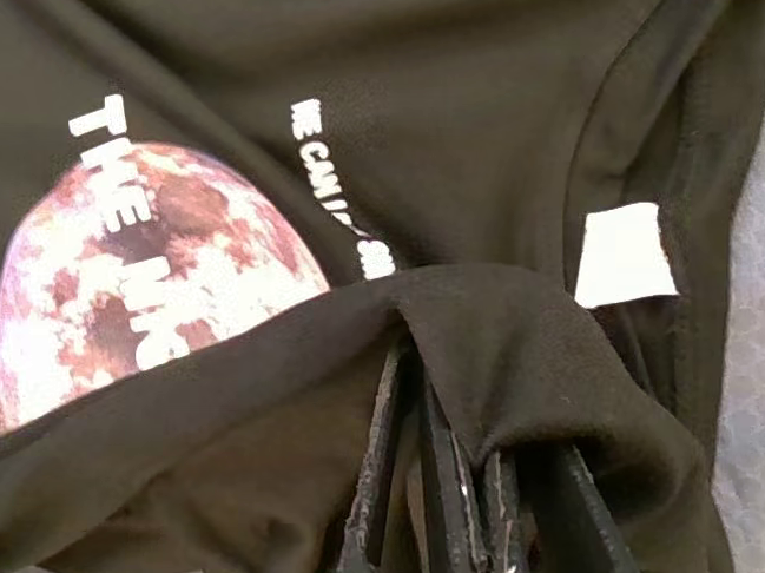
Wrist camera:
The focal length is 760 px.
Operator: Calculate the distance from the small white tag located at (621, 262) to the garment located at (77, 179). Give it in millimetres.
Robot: Approx. 181mm
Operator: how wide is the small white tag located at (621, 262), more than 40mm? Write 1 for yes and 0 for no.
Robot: 0
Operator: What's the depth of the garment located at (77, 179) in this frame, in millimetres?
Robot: Approx. 257mm
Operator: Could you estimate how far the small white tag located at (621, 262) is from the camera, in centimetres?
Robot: Approx. 20.3cm
